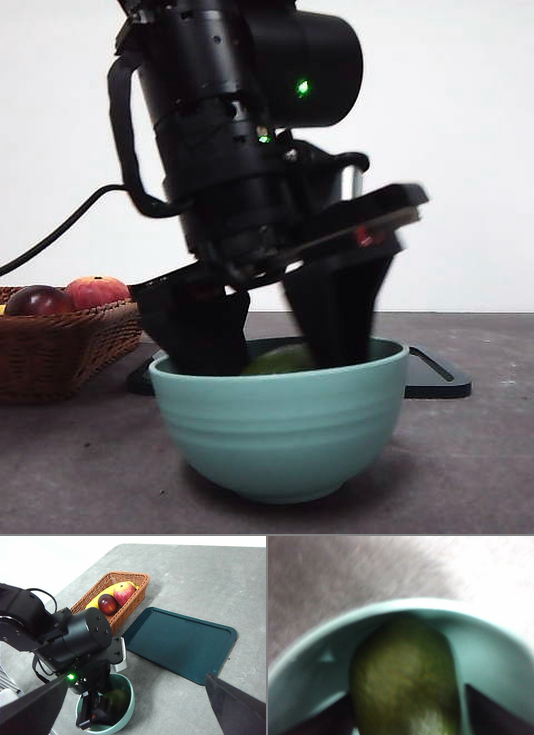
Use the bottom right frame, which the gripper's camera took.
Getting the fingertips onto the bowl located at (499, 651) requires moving 5.9 cm to the right, 0.6 cm up and 3.9 cm forward.
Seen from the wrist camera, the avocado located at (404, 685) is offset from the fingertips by 0.5 cm to the left.
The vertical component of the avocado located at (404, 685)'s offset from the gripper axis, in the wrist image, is 2.1 cm up.
